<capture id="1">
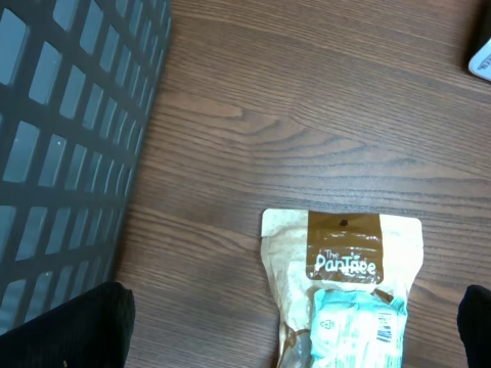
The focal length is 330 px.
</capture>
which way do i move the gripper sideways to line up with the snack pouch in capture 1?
right

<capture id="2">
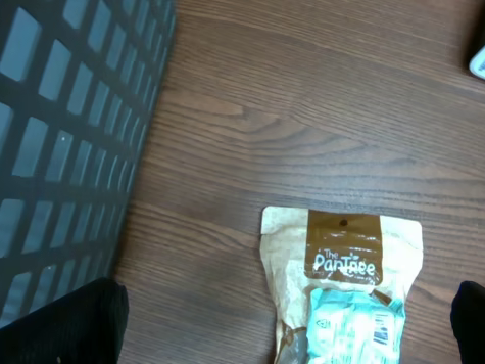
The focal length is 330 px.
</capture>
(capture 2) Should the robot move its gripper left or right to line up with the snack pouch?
right

